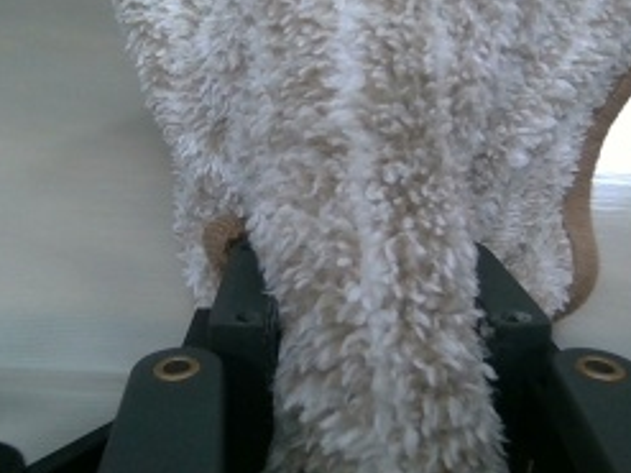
**which one is more distant point (200, 118) or point (310, 315)**
Point (200, 118).

**From this vantage point, how far off is point (67, 338), in cm?**
Around 14.7 cm.

**the depth at point (532, 262), in cm?**
Around 12.6 cm.

**Q: distance between the fluffy beige cloth @ (381, 108) and point (310, 315), in cm?**
Around 3.2 cm.

**I want the one farther from the camera, point (185, 313) or the fluffy beige cloth @ (381, 108).**
Point (185, 313).

